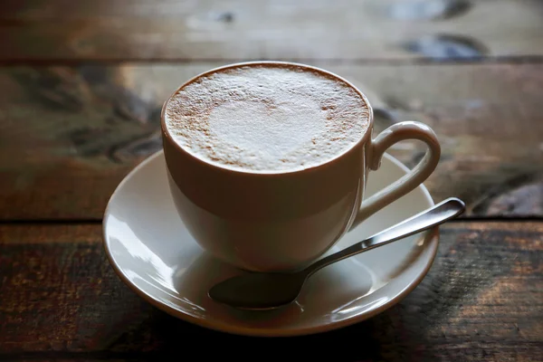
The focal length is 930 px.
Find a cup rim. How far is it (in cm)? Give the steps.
Position in the image: (263, 173)
Endpoints: (160, 124), (372, 119)
Span in pixels = sqrt((372 - 160)^2 + (124 - 119)^2) = 212 px
Actual span ≈ 9.0 cm
Distance = focal length * actual span / span in pixels = 930 * 9.0 / 212 = 39.5 cm
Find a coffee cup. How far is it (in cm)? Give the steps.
Position in the image: (278, 162)
Endpoints: (166, 159), (435, 165)
Span in pixels = sqrt((435 - 166)^2 + (165 - 159)^2) = 269 px
Actual span ≈ 11.4 cm
Distance = focal length * actual span / span in pixels = 930 * 11.4 / 269 = 39.4 cm
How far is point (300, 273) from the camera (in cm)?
40.7
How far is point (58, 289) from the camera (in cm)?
42.2
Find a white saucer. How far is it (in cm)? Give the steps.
Position in the image: (193, 271)
Endpoints: (106, 249), (423, 273)
Span in pixels = sqrt((423 - 106)^2 + (273 - 249)^2) = 318 px
Actual span ≈ 14.2 cm
Distance = focal length * actual span / span in pixels = 930 * 14.2 / 318 = 41.5 cm
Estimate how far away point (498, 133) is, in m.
0.54
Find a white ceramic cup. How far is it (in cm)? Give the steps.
Position in the image: (287, 197)
Endpoints: (181, 216), (436, 165)
Span in pixels = sqrt((436 - 181)^2 + (216 - 165)^2) = 260 px
Actual span ≈ 10.9 cm
Distance = focal length * actual span / span in pixels = 930 * 10.9 / 260 = 39.0 cm
